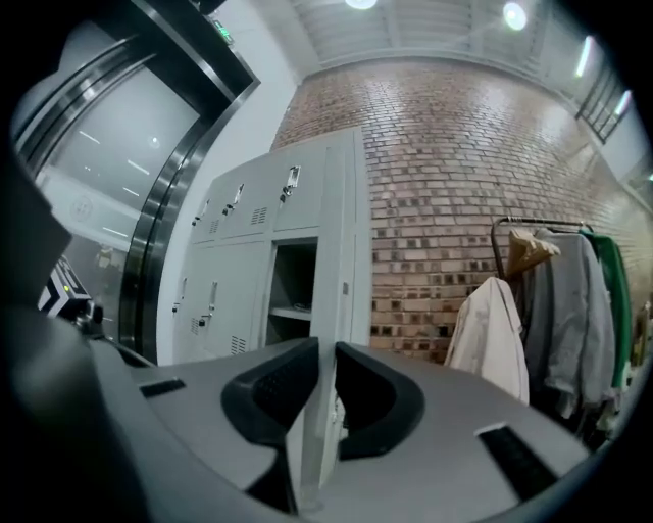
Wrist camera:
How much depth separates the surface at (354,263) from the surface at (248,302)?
The gap is 2.9 in.

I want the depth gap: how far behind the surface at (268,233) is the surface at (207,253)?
About 4.0 in.

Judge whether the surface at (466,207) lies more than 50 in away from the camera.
No

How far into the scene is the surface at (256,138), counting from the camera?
46.0 in, roughly.

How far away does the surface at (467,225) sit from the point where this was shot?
The depth is 25.0 in.

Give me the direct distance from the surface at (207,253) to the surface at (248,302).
Looks like 13.9 in.

